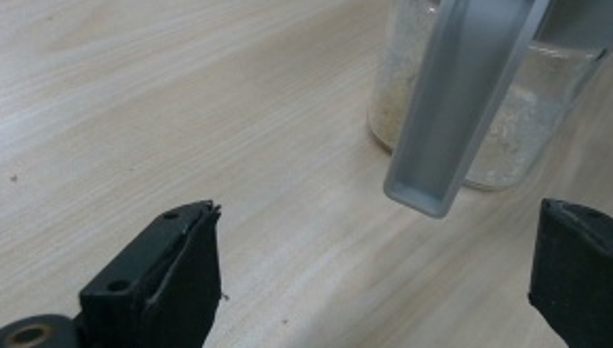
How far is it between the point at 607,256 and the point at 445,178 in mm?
65

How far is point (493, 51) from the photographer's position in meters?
0.11

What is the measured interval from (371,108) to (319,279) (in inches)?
3.09

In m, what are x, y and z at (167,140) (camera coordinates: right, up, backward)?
(-0.055, 0.013, -0.188)

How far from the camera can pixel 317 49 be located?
0.24 m

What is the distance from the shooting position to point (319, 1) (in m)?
0.27

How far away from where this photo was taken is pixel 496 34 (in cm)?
10.9

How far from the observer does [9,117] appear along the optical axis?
0.627 feet

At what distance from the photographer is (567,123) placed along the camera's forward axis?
0.694 feet

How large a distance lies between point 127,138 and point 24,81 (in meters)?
0.06

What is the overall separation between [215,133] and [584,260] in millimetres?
148

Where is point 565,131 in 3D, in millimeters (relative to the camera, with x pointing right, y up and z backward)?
(123, 20, -208)

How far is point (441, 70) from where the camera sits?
0.12 meters

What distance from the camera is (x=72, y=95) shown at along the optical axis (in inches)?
7.93

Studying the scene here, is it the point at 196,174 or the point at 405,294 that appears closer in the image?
the point at 405,294

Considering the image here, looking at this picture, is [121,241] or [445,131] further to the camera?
[121,241]

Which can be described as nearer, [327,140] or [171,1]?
[327,140]

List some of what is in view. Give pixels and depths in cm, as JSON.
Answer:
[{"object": "jar", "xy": [485, 112], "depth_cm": 11.7}]
